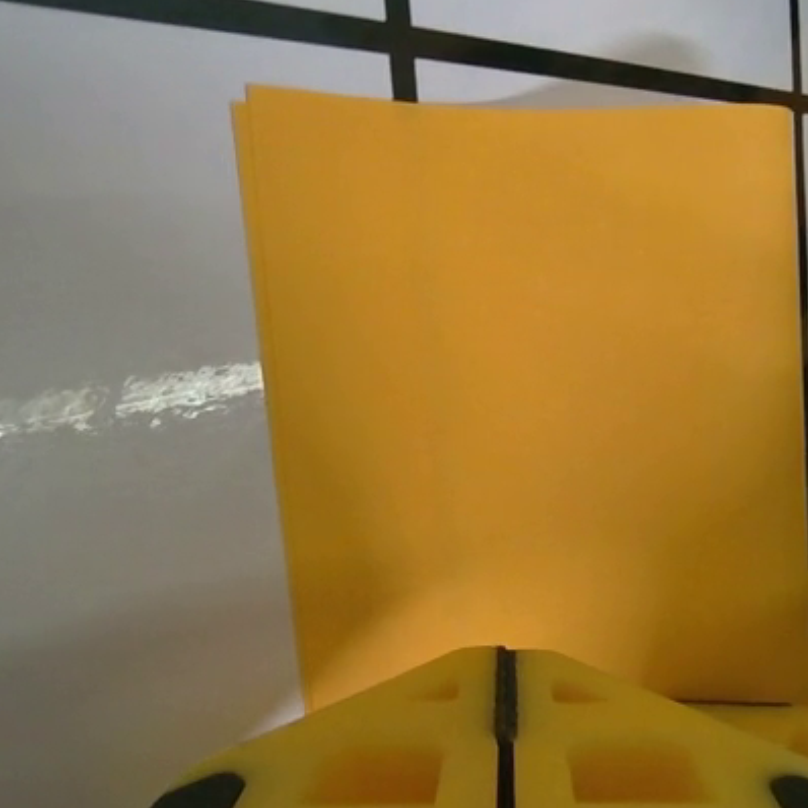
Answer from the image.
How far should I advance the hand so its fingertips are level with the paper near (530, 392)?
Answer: About 3.9 cm.
